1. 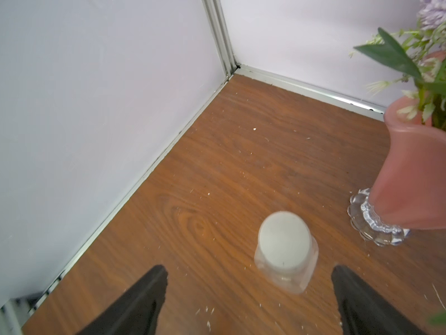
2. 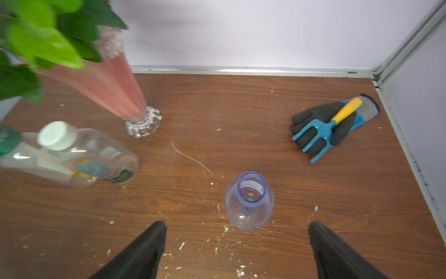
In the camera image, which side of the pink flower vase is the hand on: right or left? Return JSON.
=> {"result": "right"}
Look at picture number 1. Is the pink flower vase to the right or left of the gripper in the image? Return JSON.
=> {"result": "right"}
